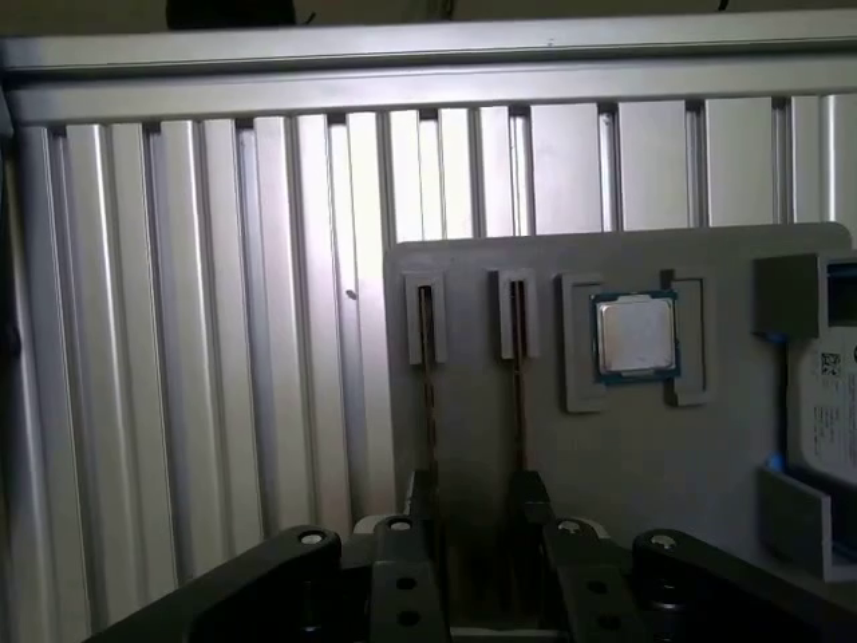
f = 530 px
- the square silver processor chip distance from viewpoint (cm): 21.8
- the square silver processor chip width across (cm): 3.3
